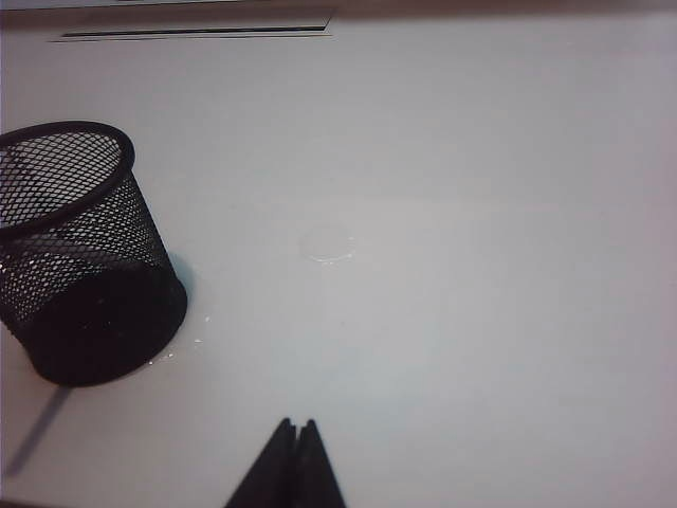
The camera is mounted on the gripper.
Between the spot at (556, 347) and the spot at (501, 118), which is nearer the lens?
=> The spot at (556, 347).
What is the distance between the camera and the spot at (132, 61)? No need to be exact.
=> Approximately 564 mm.
From this vantage point, how far off is the spot at (641, 405)? No need to be exact.
=> Approximately 211 mm.
Say the depth of the spot at (158, 148). No need to be exact.
=> Approximately 410 mm.
